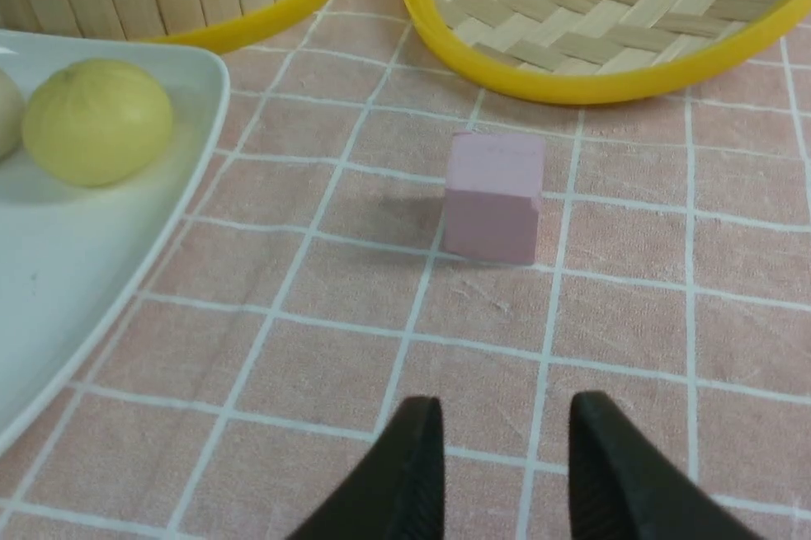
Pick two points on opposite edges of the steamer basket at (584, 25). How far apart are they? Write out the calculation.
Actual span ≈ 17.4 cm
Edge pixels: (415, 25), (794, 25)
Span in the image = 794 - 415 = 379 px
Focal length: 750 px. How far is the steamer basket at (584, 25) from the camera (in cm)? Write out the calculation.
Depth = focal length * actual span / span in the image = 750 * 17.4 / 379 = 34.4 cm
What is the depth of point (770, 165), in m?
0.318
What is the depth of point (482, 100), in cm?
35.0
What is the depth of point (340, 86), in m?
0.355
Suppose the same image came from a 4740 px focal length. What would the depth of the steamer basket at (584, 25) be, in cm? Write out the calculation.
Depth = focal length * actual span / span in the image = 4740 * 17.4 / 379 = 217.6 cm
